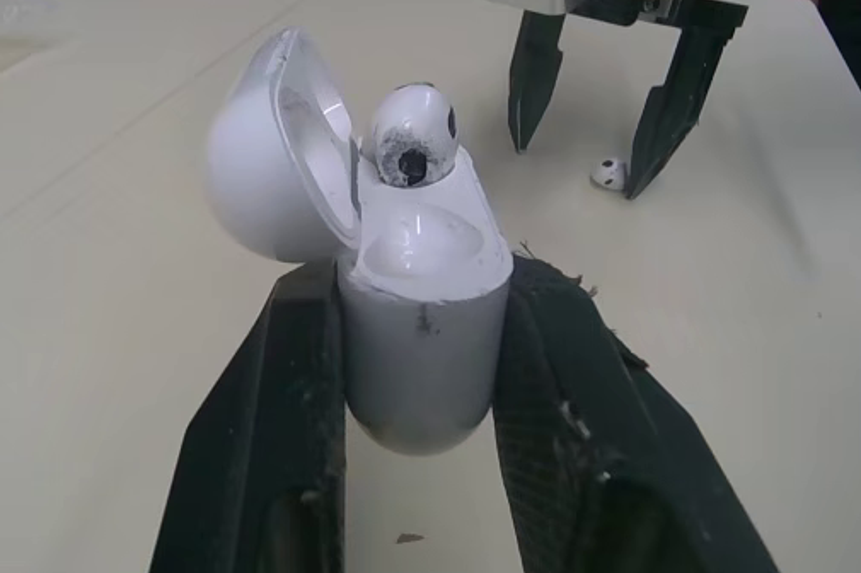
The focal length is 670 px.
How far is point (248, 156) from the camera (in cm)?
7.5
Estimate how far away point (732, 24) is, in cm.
24.6
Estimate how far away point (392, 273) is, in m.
0.074
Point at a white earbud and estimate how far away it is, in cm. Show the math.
Position in the image: (413, 144)
Endpoints: (410, 86), (410, 186)
Apparent size = 186 − 86 = 100 px
Physical size ≈ 1.3 cm
Distance = focal length × physical size ÷ apparent size = 670 × 1.3 ÷ 100 = 8.7 cm
